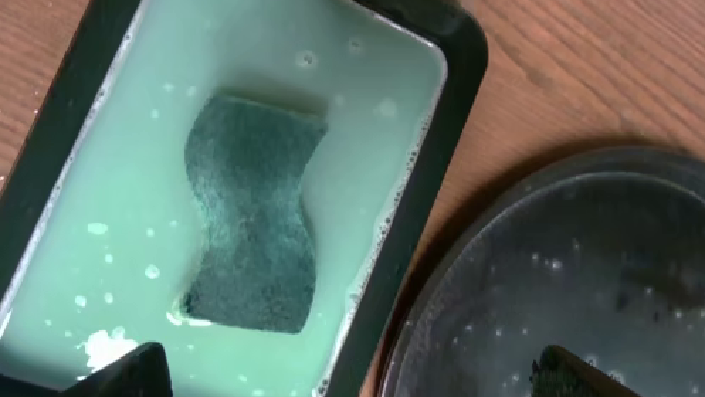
Test item: indicate whether the dark green sponge at <253, 141> is located left or right of the gripper. left
I need the approach-axis distance from the fingertips to the dark green sponge at <253, 141>. Use centimetres. 14.8
